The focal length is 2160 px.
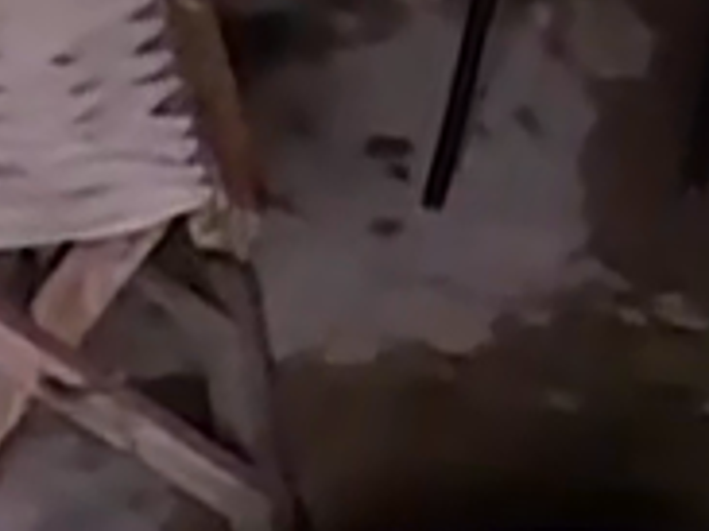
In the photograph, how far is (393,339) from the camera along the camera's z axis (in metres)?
1.278

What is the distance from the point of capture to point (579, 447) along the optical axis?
1202mm

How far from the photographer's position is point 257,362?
127.0cm

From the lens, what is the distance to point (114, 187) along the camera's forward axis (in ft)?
3.197

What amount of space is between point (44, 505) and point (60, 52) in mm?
285

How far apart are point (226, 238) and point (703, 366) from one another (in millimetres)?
382

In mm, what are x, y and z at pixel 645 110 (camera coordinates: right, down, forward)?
(188, -100, 1411)

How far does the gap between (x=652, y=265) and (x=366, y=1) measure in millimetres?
318

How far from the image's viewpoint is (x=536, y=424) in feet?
3.965

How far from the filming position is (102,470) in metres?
1.219

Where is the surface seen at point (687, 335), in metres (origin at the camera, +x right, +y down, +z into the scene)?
(0.191, 0.040, 1.254)

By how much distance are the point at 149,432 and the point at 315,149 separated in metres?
0.354

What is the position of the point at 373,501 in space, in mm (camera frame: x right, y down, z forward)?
(10, 129, 1180)

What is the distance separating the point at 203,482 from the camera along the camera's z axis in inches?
45.00

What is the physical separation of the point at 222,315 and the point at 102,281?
0.194m

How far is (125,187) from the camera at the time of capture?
3.186ft

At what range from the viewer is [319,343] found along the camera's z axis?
128.0 centimetres
